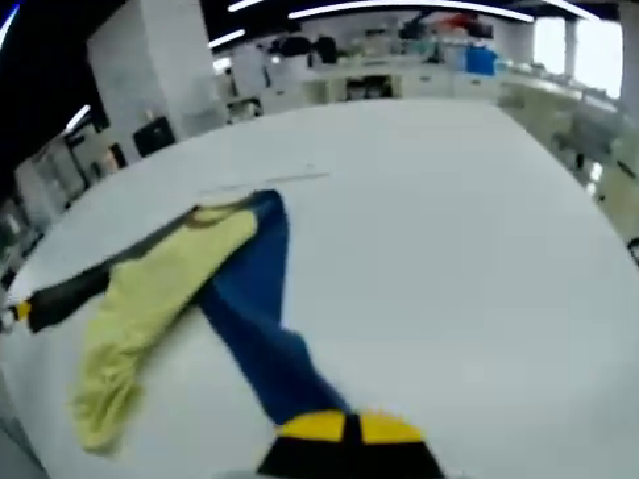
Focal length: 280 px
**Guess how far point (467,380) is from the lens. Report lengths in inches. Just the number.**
6.3

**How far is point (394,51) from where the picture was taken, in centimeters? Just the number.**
443.9

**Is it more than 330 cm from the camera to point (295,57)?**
No.

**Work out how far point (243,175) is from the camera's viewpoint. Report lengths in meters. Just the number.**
0.543

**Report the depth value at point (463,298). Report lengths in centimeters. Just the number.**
21.6

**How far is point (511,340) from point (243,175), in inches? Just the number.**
20.7

